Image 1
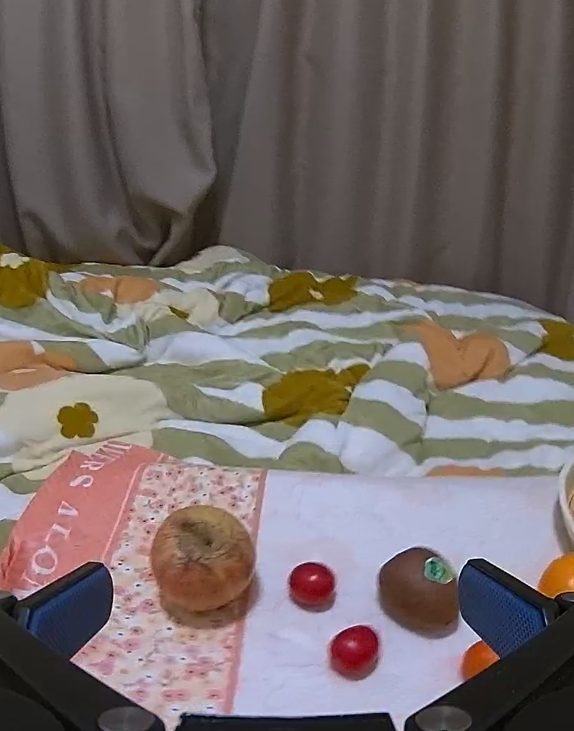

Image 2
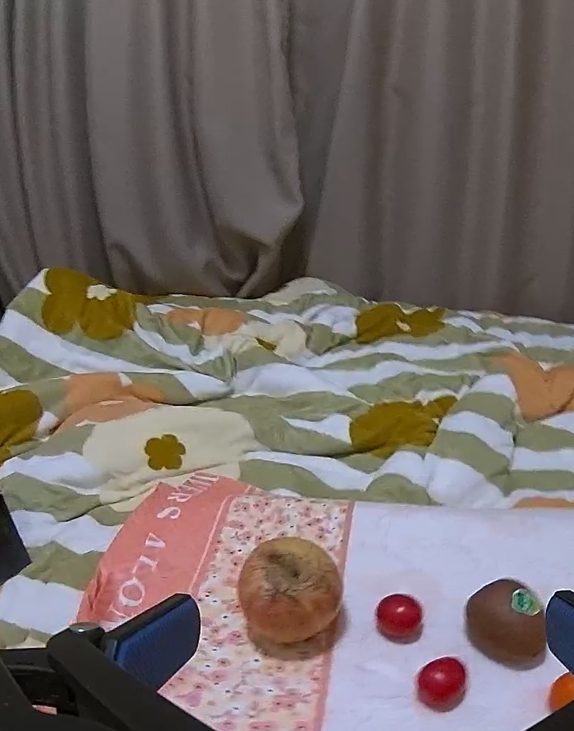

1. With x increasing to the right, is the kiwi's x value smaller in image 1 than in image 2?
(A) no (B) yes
B
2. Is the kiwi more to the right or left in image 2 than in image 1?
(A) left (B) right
B
